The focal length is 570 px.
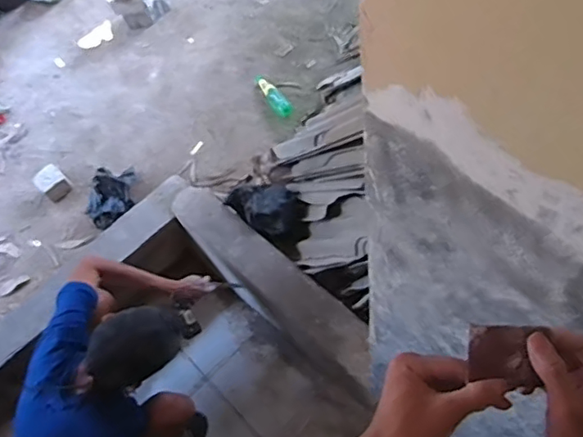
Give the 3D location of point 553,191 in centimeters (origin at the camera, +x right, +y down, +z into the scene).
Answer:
(20.0, -2.0, 43.2)

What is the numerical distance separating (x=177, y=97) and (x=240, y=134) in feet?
1.49

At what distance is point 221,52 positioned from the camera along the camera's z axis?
2.49 meters

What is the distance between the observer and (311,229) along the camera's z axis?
185.3 centimetres

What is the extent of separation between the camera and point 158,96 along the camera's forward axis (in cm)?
247.3

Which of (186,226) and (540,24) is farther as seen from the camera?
(186,226)

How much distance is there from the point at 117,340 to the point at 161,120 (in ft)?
4.20

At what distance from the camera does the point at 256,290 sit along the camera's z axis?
5.892 ft

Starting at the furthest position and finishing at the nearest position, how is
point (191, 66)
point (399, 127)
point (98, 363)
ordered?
point (191, 66) > point (98, 363) > point (399, 127)

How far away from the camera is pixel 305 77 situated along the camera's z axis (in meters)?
2.33

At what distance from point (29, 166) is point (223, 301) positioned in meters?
1.05

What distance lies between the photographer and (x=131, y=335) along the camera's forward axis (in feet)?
4.54

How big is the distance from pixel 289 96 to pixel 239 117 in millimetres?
229

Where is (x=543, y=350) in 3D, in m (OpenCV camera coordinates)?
(0.196, 0.103, 0.443)

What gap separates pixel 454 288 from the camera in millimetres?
684

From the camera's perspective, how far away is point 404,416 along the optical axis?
45.0cm

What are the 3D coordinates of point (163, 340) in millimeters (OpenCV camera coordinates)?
(-317, 301, 1429)

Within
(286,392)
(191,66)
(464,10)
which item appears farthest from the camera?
(191,66)

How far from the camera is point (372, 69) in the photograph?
482 millimetres

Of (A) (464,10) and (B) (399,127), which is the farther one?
(B) (399,127)

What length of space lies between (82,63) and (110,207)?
838 millimetres

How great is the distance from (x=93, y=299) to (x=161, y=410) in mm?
385

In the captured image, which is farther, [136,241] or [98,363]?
[136,241]
